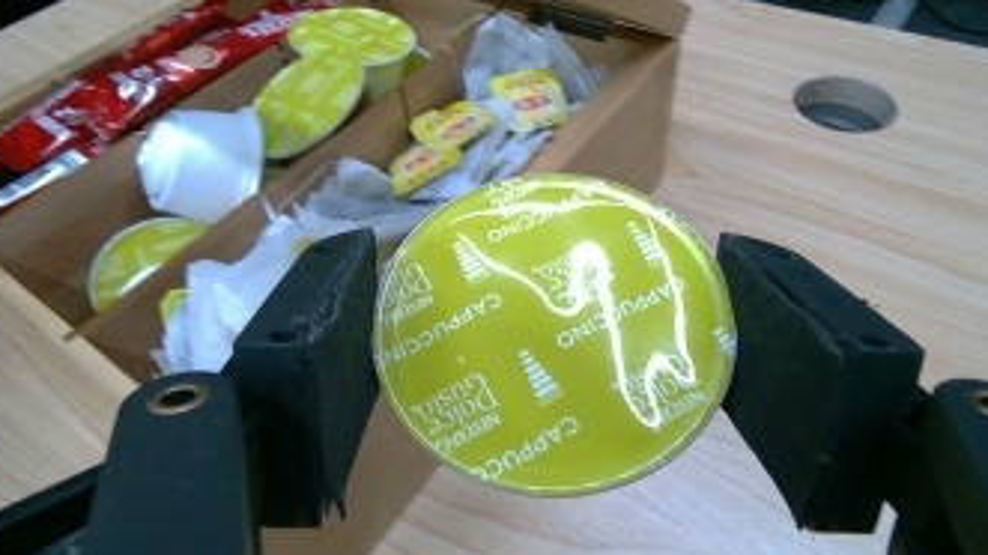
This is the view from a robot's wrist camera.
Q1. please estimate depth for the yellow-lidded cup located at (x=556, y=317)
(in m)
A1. About 0.08 m.

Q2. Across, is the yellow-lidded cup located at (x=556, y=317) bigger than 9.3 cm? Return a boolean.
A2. False

